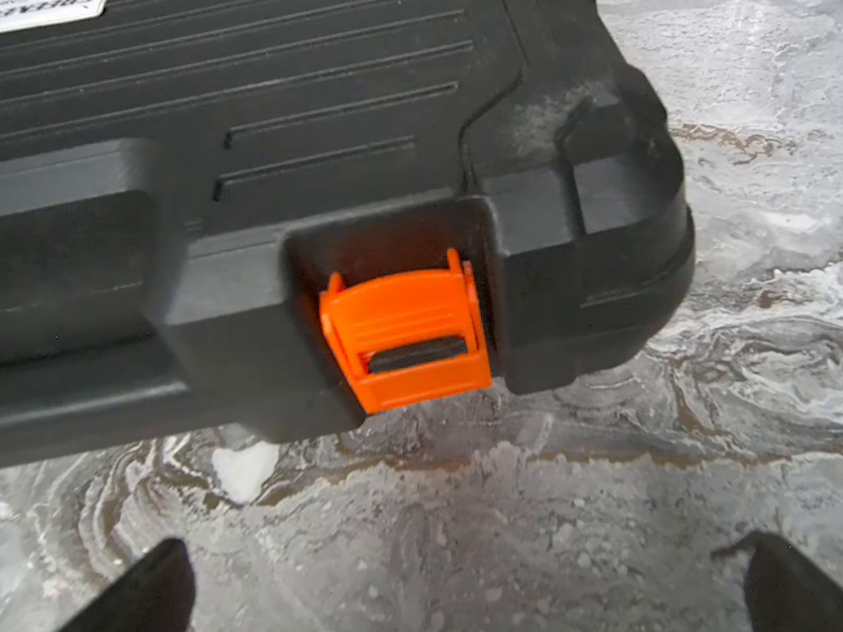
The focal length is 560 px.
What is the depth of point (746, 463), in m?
0.154
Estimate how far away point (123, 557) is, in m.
0.156
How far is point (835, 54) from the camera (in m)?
0.269
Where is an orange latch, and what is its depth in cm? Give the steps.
Position in the image: (404, 337)
Edges: (330, 348), (481, 317)
Apparent size = sqrt((481 - 330)**2 + (348 - 317)**2) = 154 px
Physical size ~ 3.7 cm
Depth = focal length * physical size / apparent size = 560 * 3.7 / 154 = 13.5 cm
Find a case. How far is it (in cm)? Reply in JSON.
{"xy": [133, 108], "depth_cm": 15.7}
